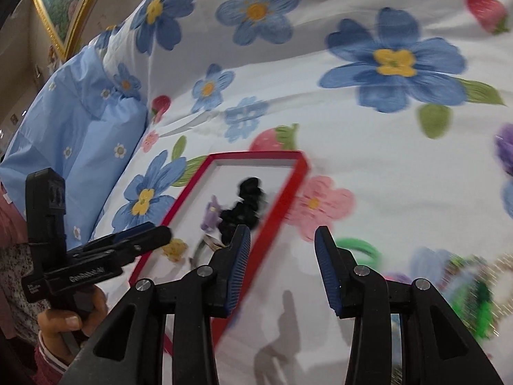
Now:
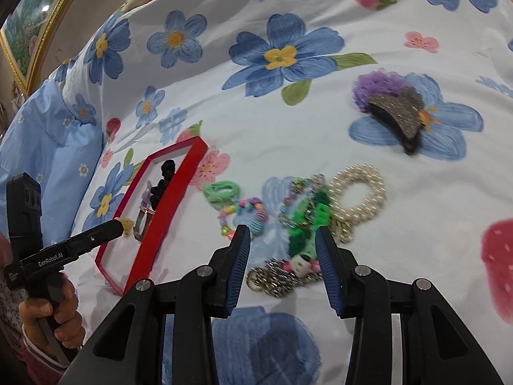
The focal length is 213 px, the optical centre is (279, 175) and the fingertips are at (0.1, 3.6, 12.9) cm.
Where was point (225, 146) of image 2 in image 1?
[342, 175]
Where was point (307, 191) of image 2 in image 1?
[465, 275]
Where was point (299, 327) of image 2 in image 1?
out of view
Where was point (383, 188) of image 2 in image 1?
out of view
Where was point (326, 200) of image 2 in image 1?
[488, 295]
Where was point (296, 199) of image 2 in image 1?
[451, 282]
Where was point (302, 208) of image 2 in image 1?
[460, 299]
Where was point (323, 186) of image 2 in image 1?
[483, 274]
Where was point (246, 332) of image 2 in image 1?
out of view
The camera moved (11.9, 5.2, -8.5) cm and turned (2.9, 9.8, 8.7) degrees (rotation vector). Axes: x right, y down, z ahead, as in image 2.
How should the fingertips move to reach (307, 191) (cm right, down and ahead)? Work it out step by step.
Match in image 1: (465, 275)
Lens distortion: too large to triangulate
Estimated depth ≈ 22.1 cm
Right of the camera = (x - centre x) × depth / focal length = (307 - 279) × 22.1 / 213 = 2.9 cm
Down from the camera = (y - centre y) × depth / focal length = (191 - 175) × 22.1 / 213 = 1.7 cm
Offset = (right, down, depth) - fingertips = (2.9, 1.7, 22.1) - (0.1, 3.6, 12.9) = (2.8, -1.9, 9.2) cm
Between the fingers? no
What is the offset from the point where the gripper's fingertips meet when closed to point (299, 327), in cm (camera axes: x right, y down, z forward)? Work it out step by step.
Match in image 1: out of view, so can't triangulate
Estimated depth ≈ 12.2 cm
Right of the camera ≈ 1.4 cm
Down from the camera ≈ 10.6 cm
Offset = (right, down, depth) - fingertips = (1.4, 10.6, 12.2) - (0.1, 3.6, 12.9) = (1.3, 7.0, -0.7) cm
Between the fingers? no
